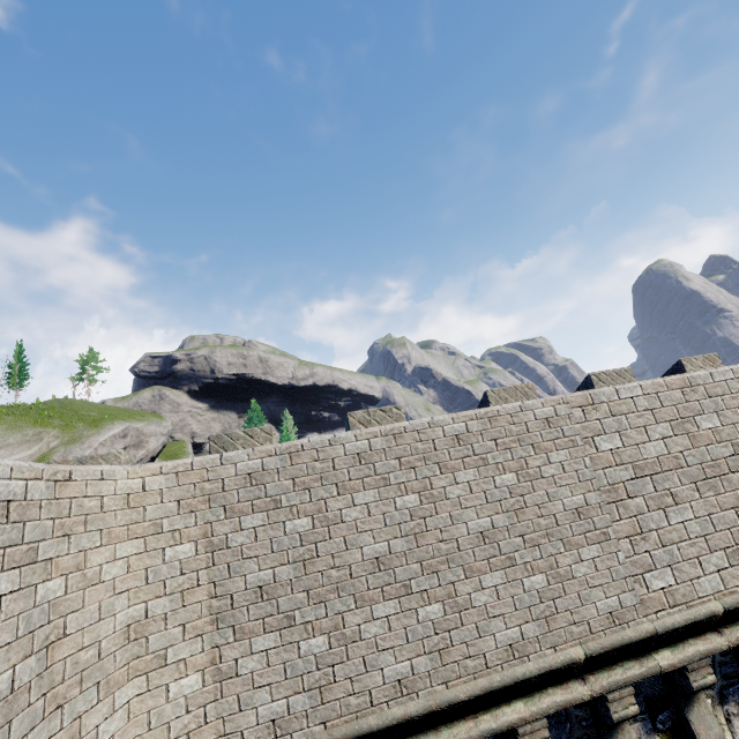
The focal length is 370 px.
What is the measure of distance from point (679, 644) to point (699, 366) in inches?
362

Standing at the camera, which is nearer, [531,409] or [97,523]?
[97,523]

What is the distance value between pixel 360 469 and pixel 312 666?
5.76 feet

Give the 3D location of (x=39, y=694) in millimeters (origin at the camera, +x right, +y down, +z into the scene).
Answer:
(-1997, 1969, 2238)

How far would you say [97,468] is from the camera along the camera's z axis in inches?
120

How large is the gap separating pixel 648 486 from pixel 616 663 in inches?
74.2

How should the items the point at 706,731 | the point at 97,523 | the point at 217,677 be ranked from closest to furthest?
the point at 97,523, the point at 217,677, the point at 706,731

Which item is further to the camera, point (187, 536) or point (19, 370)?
point (19, 370)

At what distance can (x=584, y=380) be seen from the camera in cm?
988

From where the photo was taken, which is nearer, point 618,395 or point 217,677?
point 217,677

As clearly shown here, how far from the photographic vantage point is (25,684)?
84.6 inches

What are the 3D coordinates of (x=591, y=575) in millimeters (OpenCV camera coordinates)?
(2352, 2181, 3910)

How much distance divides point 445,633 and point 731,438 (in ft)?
14.4

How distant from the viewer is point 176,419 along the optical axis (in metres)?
73.8

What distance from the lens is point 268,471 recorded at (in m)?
3.74

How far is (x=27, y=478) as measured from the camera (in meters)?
2.38

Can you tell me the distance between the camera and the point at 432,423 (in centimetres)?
416

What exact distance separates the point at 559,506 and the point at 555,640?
1270 millimetres

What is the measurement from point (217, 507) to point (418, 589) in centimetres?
211

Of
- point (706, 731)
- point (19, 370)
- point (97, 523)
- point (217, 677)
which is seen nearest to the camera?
point (97, 523)

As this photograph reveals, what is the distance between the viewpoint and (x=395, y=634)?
346 centimetres

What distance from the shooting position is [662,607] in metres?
3.92

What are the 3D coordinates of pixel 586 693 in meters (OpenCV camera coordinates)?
(2.13, 3.18, 3.63)
